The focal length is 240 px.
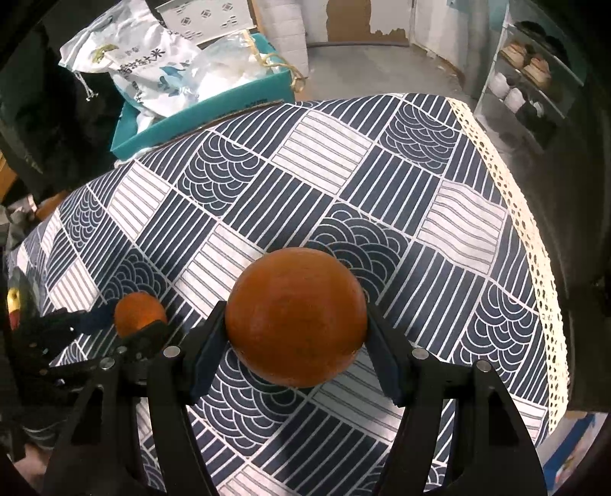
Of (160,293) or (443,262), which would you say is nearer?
(443,262)

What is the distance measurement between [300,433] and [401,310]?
116 mm

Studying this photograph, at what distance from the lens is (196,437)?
0.129 meters

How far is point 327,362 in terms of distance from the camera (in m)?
0.085

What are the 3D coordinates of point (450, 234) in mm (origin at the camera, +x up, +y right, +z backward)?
(10, 126, -162)

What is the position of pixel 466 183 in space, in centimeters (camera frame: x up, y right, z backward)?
(5.8, 15.6, -16.9)

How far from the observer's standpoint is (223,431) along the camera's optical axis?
13.2 centimetres

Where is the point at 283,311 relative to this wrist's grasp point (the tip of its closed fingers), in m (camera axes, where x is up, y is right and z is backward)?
(0.013, -0.006, 0.044)

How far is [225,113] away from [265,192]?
235 mm

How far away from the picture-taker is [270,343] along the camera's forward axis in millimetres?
85

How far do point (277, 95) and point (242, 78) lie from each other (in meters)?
0.073

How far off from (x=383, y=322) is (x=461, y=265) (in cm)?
11.3

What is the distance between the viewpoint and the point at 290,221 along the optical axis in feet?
0.641

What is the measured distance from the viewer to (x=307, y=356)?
0.083m

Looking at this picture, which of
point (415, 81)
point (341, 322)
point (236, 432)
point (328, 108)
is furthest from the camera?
point (415, 81)

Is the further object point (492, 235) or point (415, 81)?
point (415, 81)

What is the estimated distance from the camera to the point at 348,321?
8.8 centimetres

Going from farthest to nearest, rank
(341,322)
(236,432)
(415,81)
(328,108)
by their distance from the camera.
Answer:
(415,81)
(328,108)
(236,432)
(341,322)

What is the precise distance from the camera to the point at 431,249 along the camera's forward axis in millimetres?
163

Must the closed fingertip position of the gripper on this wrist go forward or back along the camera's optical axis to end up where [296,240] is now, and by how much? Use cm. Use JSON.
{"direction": "forward", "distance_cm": 6.0}

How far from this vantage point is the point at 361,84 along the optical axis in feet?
2.763

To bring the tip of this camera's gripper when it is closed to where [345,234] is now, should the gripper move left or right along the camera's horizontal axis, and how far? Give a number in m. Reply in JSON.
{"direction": "right", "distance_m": 0.038}

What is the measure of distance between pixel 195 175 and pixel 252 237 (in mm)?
94

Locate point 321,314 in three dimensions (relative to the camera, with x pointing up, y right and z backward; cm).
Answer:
(-2.5, 0.9, -8.4)

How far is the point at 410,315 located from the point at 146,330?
0.624ft

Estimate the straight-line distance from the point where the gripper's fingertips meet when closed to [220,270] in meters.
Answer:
0.088
